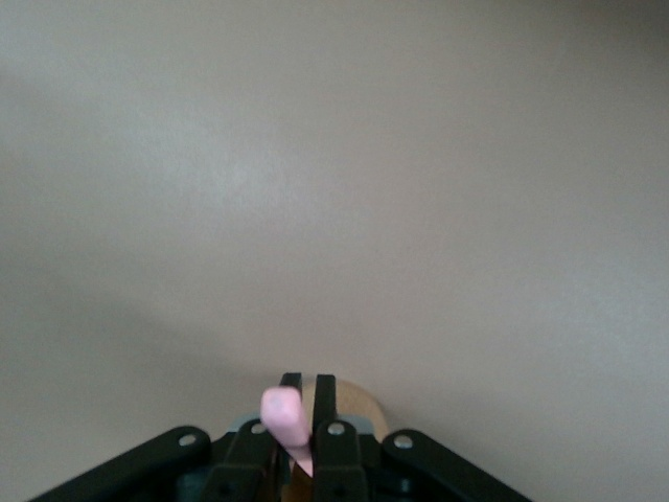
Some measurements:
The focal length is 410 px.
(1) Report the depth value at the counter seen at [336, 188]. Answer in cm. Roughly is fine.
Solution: 30 cm or so.
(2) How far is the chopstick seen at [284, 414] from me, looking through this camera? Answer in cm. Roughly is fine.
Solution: Its depth is about 11 cm.
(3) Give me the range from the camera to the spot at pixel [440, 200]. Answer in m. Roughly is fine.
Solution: The spot at pixel [440, 200] sits about 0.30 m away.
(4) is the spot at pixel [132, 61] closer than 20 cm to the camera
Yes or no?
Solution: no
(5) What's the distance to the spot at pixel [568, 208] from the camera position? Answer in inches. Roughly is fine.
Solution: 12 in, roughly.
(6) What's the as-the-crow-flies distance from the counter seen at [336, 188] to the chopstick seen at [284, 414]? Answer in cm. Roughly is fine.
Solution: Roughly 21 cm in a straight line.
